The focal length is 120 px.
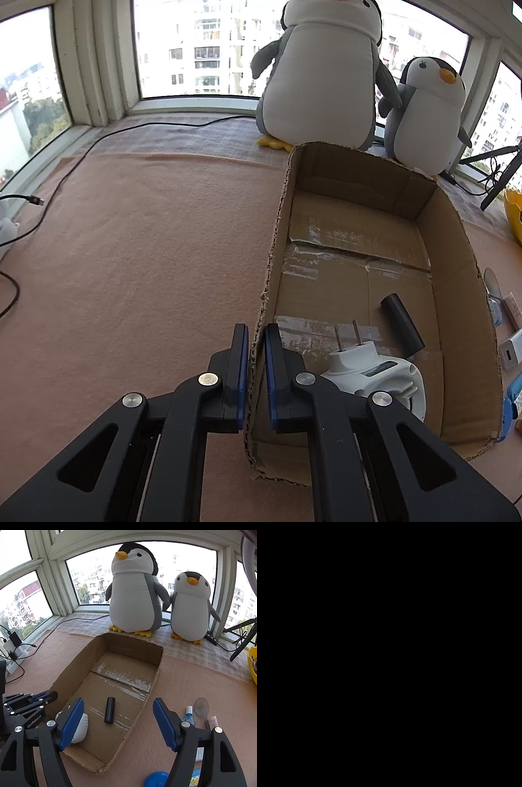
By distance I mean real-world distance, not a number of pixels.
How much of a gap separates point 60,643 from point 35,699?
0.294m

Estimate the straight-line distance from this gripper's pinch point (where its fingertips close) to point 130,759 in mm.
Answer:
134

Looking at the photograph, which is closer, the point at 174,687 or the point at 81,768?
the point at 81,768

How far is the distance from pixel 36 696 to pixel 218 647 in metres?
0.512

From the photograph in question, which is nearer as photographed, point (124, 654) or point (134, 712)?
point (134, 712)

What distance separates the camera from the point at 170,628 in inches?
16.02

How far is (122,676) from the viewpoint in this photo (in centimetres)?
27.7

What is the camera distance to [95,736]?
0.618ft

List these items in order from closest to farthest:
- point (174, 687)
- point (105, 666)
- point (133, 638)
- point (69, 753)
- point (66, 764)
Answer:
point (69, 753), point (66, 764), point (174, 687), point (133, 638), point (105, 666)

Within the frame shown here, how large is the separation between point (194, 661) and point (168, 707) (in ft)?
0.516

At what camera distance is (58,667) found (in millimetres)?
324

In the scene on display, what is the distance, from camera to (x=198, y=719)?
19.4 cm

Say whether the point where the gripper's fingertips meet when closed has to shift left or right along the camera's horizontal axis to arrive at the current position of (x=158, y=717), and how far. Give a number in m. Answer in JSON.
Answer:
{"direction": "right", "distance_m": 0.036}

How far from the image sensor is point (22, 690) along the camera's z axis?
0.889 ft

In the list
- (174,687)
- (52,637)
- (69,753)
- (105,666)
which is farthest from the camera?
(52,637)

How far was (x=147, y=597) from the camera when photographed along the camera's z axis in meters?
0.310

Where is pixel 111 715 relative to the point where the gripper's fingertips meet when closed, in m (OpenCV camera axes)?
(-0.019, 0.057, 0.077)

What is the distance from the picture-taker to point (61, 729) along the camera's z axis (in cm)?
6.1

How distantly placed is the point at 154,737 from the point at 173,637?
296 millimetres

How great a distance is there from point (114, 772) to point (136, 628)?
1.237ft

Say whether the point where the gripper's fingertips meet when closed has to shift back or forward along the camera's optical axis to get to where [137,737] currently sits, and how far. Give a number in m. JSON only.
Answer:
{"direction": "forward", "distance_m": 0.062}

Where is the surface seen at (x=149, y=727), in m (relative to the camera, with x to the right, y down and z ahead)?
(0.040, 0.127, 0.199)

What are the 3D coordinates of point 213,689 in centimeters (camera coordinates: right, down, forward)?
(20.6, 6.9, 23.4)

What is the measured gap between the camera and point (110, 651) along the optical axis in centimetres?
33.4

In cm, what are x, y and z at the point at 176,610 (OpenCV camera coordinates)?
(13.9, -13.9, 31.0)

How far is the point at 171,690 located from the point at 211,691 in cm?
10.3
